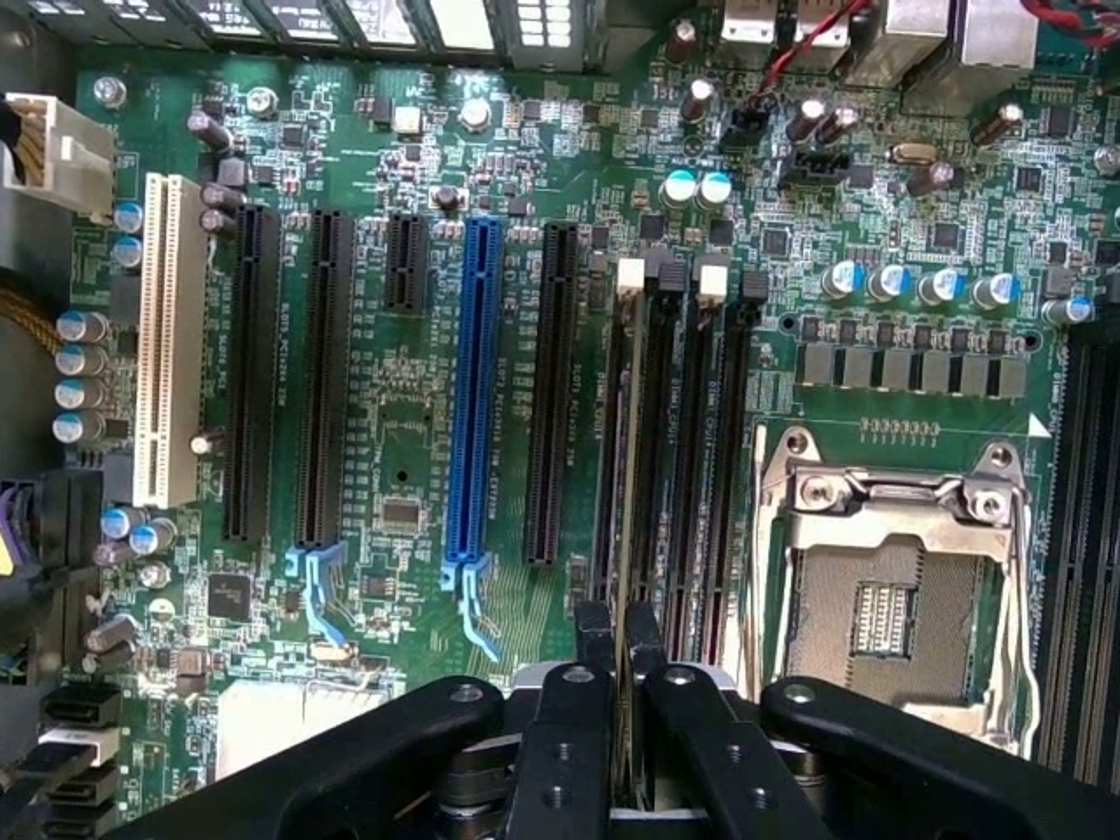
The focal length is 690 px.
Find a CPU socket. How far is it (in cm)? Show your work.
Location: (884, 597)
Edge pixels: (749, 578), (1027, 597)
Size in the image = √((1027 - 749)² + (597 - 578)²) = 279 px
True size ≈ 7.6 cm
Depth = focal length · true size / size in the image = 690 · 7.6 / 279 = 18.8 cm
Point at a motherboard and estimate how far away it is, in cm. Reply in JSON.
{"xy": [405, 440], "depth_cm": 18.9}
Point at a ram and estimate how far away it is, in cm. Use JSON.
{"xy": [627, 494], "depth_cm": 18.3}
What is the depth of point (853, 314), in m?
0.185
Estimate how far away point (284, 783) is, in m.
0.077
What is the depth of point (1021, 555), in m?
0.184
